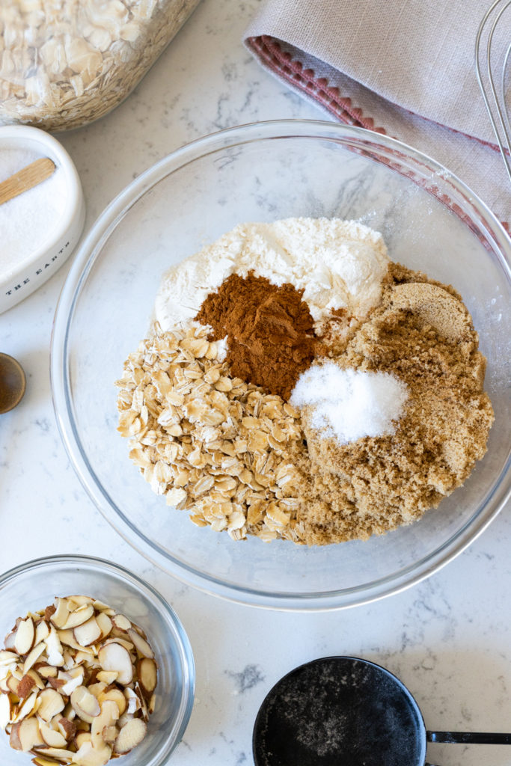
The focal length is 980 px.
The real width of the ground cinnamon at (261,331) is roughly 6 cm.
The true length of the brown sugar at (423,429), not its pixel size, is 13 cm.
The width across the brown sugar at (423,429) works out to 9 cm.
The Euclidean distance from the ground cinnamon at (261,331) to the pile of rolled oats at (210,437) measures 6 cm.
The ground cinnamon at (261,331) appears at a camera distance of 49 cm.
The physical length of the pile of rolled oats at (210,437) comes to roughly 13 cm.
